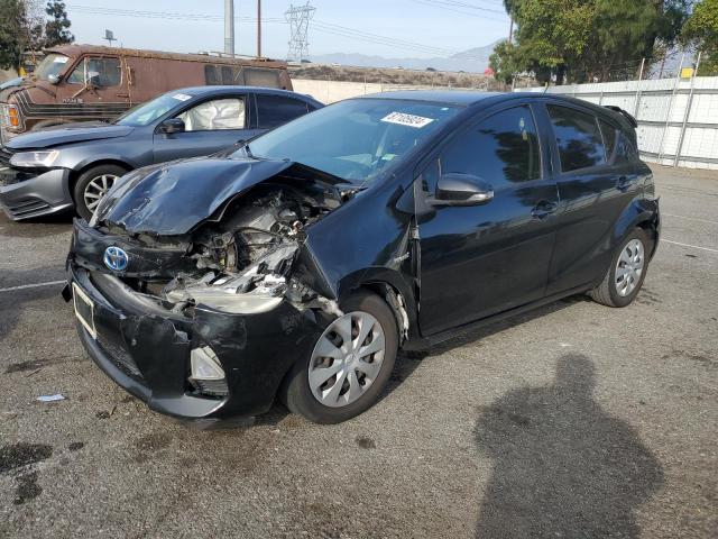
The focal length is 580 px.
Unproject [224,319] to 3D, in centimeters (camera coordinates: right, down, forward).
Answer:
(-57, 21, 248)

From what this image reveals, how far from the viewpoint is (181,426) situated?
118 inches

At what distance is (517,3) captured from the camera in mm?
35562

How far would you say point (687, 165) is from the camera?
56.3ft

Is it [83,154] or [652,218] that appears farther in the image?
[83,154]

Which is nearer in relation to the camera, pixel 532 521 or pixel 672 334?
pixel 532 521

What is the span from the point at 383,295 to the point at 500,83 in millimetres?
41996

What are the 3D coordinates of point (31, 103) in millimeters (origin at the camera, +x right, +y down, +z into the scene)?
(-5319, -2691, 9438)

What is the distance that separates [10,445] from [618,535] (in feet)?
9.09

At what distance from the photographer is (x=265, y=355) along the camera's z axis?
102 inches

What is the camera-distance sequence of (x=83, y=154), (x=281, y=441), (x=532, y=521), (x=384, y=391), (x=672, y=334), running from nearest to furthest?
(x=532, y=521), (x=281, y=441), (x=384, y=391), (x=672, y=334), (x=83, y=154)

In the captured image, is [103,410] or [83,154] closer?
[103,410]

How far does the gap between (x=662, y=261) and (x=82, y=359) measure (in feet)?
20.1

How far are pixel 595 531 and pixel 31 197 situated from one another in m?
6.39

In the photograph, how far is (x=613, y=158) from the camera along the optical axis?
4.56m

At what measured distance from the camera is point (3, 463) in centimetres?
263

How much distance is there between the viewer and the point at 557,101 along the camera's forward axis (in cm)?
419

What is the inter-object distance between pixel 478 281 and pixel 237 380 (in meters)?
1.65

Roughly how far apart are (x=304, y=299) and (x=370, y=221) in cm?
58

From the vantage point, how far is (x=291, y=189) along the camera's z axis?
316 centimetres

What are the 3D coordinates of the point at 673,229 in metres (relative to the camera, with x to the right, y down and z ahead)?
(4.61, -0.58, 8.49)

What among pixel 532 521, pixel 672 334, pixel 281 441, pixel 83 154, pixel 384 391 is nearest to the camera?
pixel 532 521

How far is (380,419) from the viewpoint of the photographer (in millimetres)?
3145
